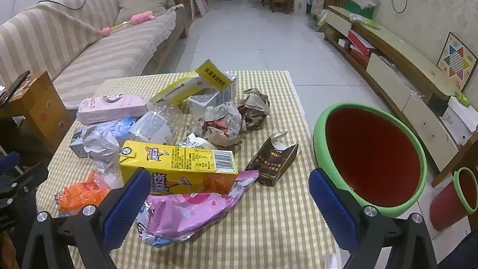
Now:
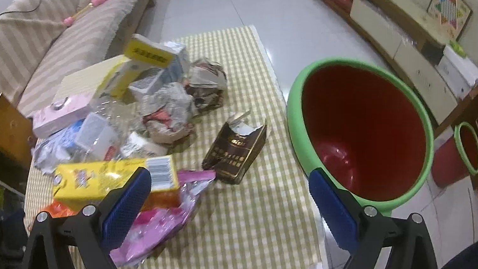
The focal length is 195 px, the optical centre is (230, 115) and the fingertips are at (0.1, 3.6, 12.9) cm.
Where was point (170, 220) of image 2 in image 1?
[221, 203]
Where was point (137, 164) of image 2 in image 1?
[205, 152]
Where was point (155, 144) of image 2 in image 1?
[212, 145]
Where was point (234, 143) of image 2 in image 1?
[272, 155]
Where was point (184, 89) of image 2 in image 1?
[237, 109]
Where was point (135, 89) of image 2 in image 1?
[194, 101]
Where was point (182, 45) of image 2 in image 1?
[234, 76]
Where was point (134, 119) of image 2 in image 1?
[192, 124]
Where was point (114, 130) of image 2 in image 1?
[170, 130]
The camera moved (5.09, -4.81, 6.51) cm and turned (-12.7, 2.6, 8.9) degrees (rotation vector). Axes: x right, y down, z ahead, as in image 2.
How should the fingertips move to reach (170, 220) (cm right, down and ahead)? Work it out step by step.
In image 1: (221, 203)
Lens distortion: too large to triangulate
Depth ≈ 16.0 cm
Right of the camera ≈ -5.7 cm
Down from the camera ≈ 10.0 cm
From the fingertips = (right, down, depth) - fingertips = (-5.7, 10.0, 16.0) - (0.1, 3.6, 12.9) = (-5.8, 6.4, 3.1) cm
Would the fingertips close on that exact spot? no
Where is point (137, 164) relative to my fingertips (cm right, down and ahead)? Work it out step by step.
In image 1: (205, 152)
Lens distortion: too large to triangulate
Depth ≈ 16.2 cm
Right of the camera ≈ -8.7 cm
Down from the camera ≈ 4.5 cm
From the fingertips = (right, down, depth) - fingertips = (-8.7, 4.5, 16.2) - (0.1, 3.6, 12.9) = (-8.8, 0.9, 3.3) cm
Would the fingertips close on that exact spot? no
